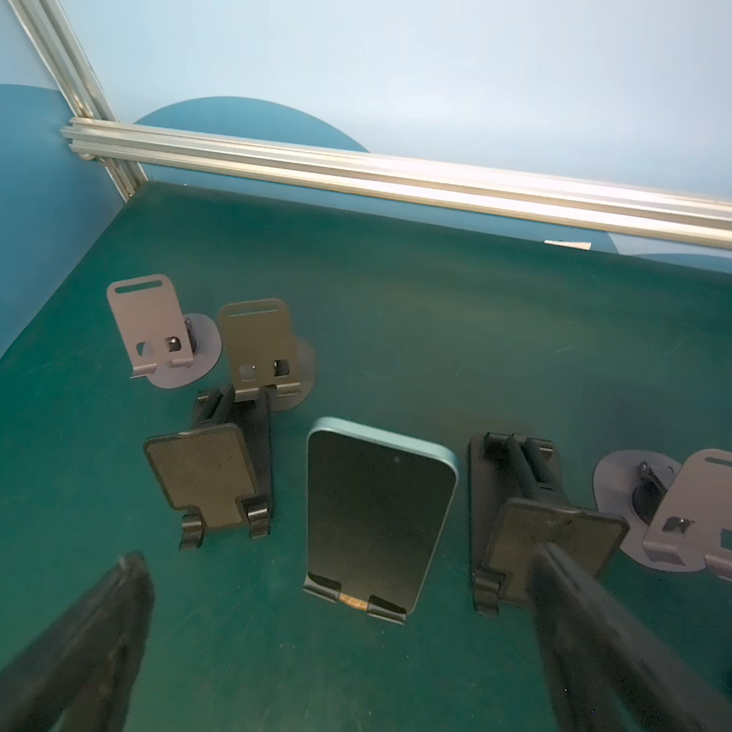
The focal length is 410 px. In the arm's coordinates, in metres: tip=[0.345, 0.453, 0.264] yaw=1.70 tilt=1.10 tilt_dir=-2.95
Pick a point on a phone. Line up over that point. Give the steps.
Phone: at (383, 479)
Spot straight below the gripper: (365, 627)
Error right in the picture ≈ 0.017 m
Error up in the picture ≈ 0.048 m
Picture right, in the arm's axes = (cos(yaw), sin(yaw)) = (cos(1.70), sin(1.70)) = (-0.129, 0.992)
Picture up, in the arm's axes = (-sin(yaw), cos(yaw)) = (-0.992, -0.129)
Move = error right * picture right + error up * picture up = 0.017 * (-0.129, 0.992) + 0.048 * (-0.992, -0.129) = (-0.050, 0.011) m
New position = tip + move = (0.345, 0.453) + (-0.050, 0.011) = (0.295, 0.464) m
Distance to move = sqrt((-0.050)^2 + 0.011^2) = 0.051 m
Lined up to begin with (within 0.02 m)? 0.051 >= 0.02, so no
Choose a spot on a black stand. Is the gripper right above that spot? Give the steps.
Black stand: at (525, 514)
Spot straight below the gripper: (365, 627)
Error right in the picture ≈ 0.098 m
Error up in the picture ≈ 0.046 m
Picture right, in the arm's axes = (cos(yaw), sin(yaw)) = (cos(1.70), sin(1.70)) = (-0.129, 0.992)
Picture up, in the arm's axes = (-sin(yaw), cos(yaw)) = (-0.992, -0.129)
Move = error right * picture right + error up * picture up = 0.098 * (-0.129, 0.992) + 0.046 * (-0.992, -0.129) = (-0.058, 0.091) m
New position = tip + move = (0.345, 0.453) + (-0.058, 0.091) = (0.287, 0.544) m
Distance to move = sqrt((-0.058)^2 + 0.091^2) = 0.108 m
Lined up (within 0.02 m)? 0.108 >= 0.02, so no
